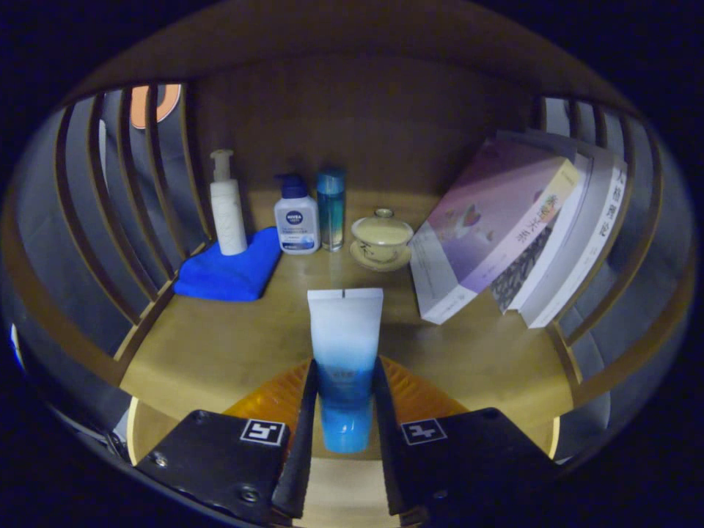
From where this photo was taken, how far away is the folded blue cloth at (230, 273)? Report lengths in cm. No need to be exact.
28 centimeters.

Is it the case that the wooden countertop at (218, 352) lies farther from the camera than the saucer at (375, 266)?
No.

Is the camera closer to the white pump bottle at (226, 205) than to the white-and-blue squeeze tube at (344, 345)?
No.

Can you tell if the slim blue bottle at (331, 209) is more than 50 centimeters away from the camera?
No.

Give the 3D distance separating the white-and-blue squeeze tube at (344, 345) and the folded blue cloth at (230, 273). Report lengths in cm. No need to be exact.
22 centimeters.

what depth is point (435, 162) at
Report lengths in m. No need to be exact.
0.29 meters.

